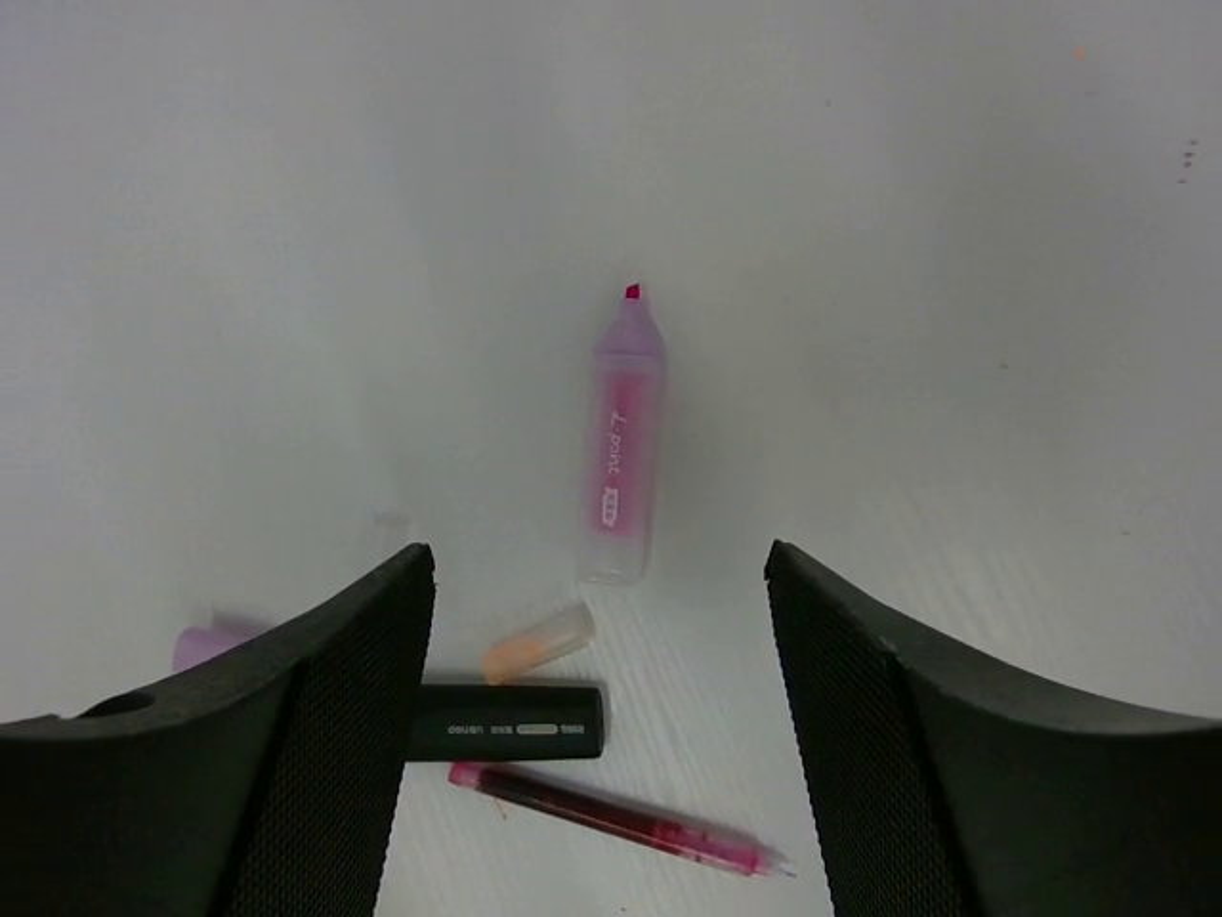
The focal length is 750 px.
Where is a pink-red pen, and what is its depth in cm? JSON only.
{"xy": [722, 851], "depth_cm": 24.9}
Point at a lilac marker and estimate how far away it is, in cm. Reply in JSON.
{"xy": [631, 354], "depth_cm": 26.5}
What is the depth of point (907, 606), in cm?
24.3
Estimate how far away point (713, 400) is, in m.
0.259
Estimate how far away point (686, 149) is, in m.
0.264
